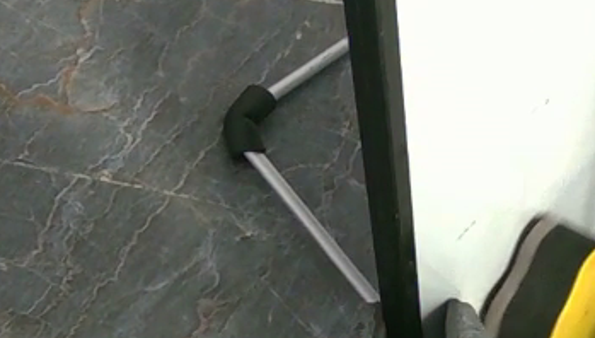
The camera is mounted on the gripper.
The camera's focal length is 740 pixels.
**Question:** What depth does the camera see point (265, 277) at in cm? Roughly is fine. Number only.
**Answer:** 23

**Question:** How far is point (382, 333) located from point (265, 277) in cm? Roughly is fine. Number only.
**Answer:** 11

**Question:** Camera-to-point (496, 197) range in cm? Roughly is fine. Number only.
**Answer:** 14

